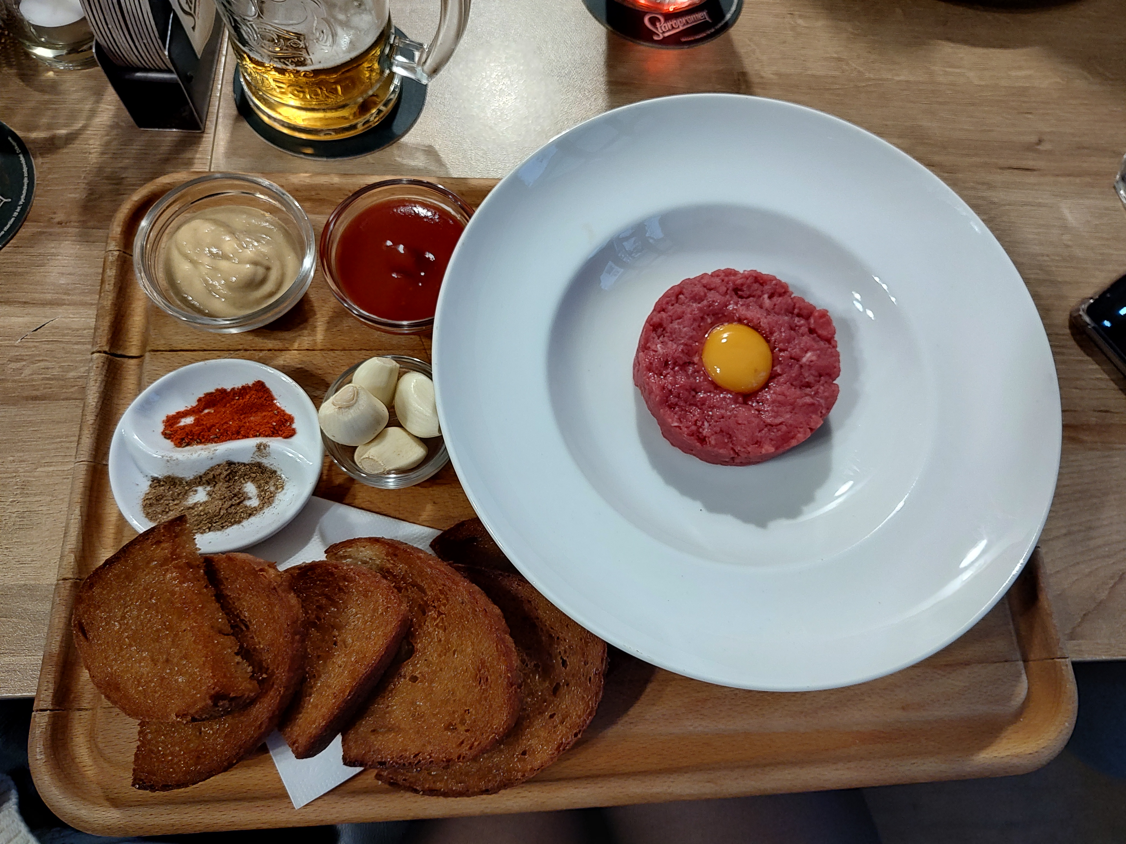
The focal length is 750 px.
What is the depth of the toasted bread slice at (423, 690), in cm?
30.9
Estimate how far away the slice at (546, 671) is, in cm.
30.9
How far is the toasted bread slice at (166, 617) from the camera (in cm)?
29.4
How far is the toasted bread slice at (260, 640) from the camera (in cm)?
29.9
